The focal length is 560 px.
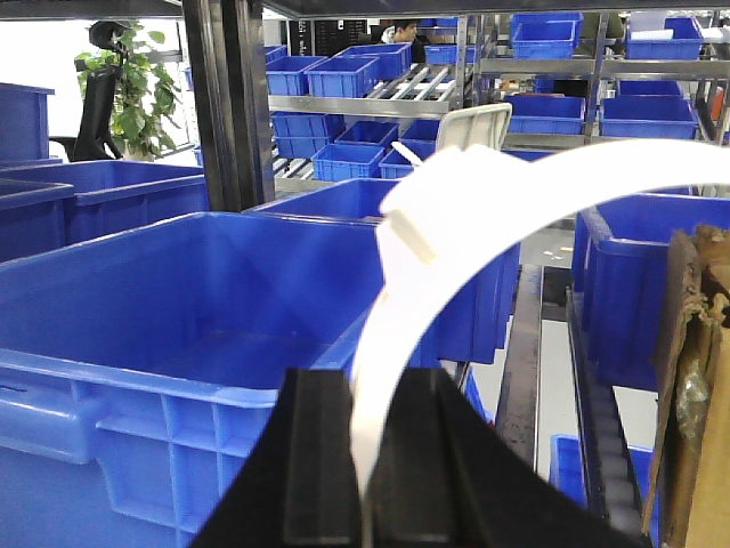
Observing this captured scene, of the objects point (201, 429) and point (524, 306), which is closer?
point (201, 429)

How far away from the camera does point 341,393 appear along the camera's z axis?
10.6cm

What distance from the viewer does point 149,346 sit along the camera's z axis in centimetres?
61.3

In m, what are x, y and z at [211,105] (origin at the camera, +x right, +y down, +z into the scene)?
(-0.247, -0.245, 0.901)

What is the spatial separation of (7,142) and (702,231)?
1178 millimetres

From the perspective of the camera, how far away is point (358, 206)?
3.614 feet

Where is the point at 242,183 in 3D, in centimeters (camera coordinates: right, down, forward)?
(-21.2, -12.9, 96.2)

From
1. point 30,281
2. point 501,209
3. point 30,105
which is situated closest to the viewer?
point 501,209

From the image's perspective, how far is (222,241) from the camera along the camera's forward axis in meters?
0.700

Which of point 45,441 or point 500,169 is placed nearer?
point 500,169

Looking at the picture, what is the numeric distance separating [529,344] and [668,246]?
0.210m

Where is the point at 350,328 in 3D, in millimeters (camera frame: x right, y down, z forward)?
(-9, 42, 335)

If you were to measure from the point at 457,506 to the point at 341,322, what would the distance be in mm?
599

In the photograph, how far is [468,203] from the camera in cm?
10.1

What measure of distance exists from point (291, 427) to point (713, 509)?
1.027 feet

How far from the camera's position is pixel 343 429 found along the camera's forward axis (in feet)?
0.315

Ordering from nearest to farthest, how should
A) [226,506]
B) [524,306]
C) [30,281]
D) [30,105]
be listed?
[226,506] < [30,281] < [524,306] < [30,105]

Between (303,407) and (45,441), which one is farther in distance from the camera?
(45,441)

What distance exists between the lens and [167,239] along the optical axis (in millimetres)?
627

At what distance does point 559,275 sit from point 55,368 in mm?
971

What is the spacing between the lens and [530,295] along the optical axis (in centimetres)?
88.3

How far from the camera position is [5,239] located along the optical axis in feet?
2.202

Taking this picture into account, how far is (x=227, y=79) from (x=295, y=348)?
0.480 m
